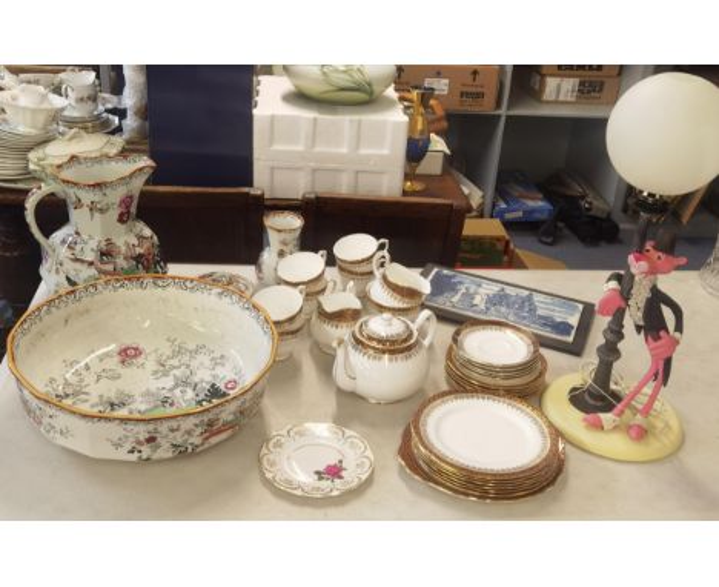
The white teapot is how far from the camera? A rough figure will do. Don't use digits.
one hundred ninety-one centimetres
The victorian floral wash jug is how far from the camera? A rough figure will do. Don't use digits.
two hundred two centimetres
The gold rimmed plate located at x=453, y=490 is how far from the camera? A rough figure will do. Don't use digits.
one hundred seventy-seven centimetres
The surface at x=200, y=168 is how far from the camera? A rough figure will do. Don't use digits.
two hundred sixty-one centimetres
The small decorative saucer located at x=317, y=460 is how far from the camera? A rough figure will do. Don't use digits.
one hundred eighty-three centimetres
